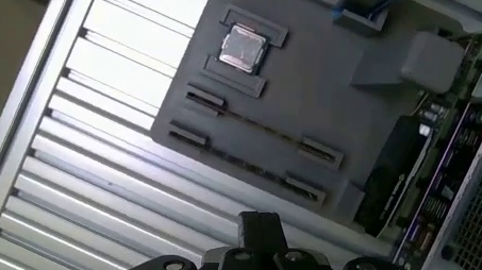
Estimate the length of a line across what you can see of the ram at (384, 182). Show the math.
Actual size ≈ 9.2 cm
Edges: (363, 226), (417, 115)
Size in pixels = √((417 − 363)² + (226 − 115)²) = 123 px
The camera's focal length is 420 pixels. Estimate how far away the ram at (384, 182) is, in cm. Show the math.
Distance = focal length × actual size ÷ size in pixels = 420 × 9.2 ÷ 123 = 31.4 cm
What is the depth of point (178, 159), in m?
0.378
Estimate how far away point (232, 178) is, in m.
0.377
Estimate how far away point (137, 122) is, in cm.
37.9
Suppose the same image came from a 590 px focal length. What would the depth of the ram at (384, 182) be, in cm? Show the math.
Distance = focal length × actual size ÷ size in pixels = 590 × 9.2 ÷ 123 = 44.1 cm
